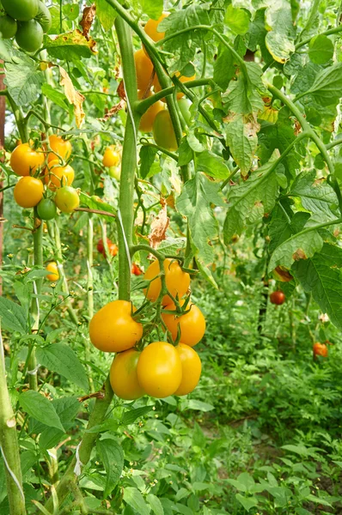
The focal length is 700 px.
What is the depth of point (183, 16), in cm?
69.6
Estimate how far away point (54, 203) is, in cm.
114.9
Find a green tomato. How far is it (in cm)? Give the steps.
Pixel: (164, 131)
Opposite edges: (160, 111), (168, 149)
Apparent size = √((168 - 160)² + (149 - 111)²) = 39 px
Physical size ≈ 4.7 cm
Distance from the camera = focal length · physical size / apparent size = 700 · 4.7 / 39 = 84.4 cm
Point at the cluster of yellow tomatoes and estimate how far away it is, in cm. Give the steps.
Pixel: (155, 356)
Opposite edges: (137, 397), (172, 260)
Apparent size = √((172 - 137)² + (397 - 260)²) = 141 px
Physical size ≈ 15.0 cm
Distance from the camera = focal length · physical size / apparent size = 700 · 15.0 / 141 = 74.5 cm
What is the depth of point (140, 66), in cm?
83.5
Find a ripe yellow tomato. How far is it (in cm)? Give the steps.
Pixel: (159, 369)
Opposite edges: (159, 342), (159, 398)
Apparent size = 398 - 342 = 56 px
Physical size ≈ 5.8 cm
Distance from the camera = focal length · physical size / apparent size = 700 · 5.8 / 56 = 72.5 cm
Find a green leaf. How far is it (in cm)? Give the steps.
Pixel: (252, 198)
Opposite edges: (224, 240), (278, 153)
Apparent size = √((278 - 224)² + (240 - 153)²) = 102 px
Physical size ≈ 10.5 cm
Distance from the camera = focal length · physical size / apparent size = 700 · 10.5 / 102 = 72.1 cm
